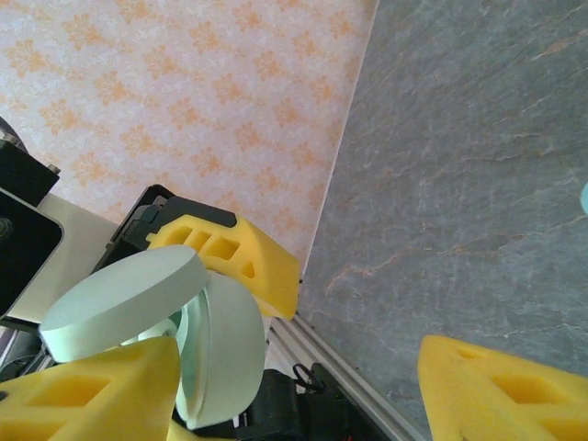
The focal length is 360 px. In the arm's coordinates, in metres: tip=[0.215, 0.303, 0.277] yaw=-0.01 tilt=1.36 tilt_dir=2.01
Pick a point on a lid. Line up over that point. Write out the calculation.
Lid: at (140, 289)
Where the gripper would land: (299, 352)
Error right in the picture ≈ 0.008 m (measured in the arm's xy plane; from this camera angle, the point appears left of the landing spot)
Error up in the picture ≈ 0.005 m
Picture right, in the arm's axes = (cos(yaw), sin(yaw)) = (cos(-0.01), sin(-0.01)) = (1.000, -0.010)
Picture up, in the arm's axes = (-sin(yaw), cos(yaw)) = (0.010, 1.000)
Move = error right × picture right + error up × picture up = 0.008 × (1.000, -0.010) + 0.005 × (0.010, 1.000) = (0.008, 0.005) m
New position = tip + move = (0.215, 0.303) + (0.008, 0.005) = (0.223, 0.308) m
Distance to move = √(0.008² + 0.005²) = 0.009 m
Lined up before the move (within 0.02 m)? 0.009 < 0.02, so yes
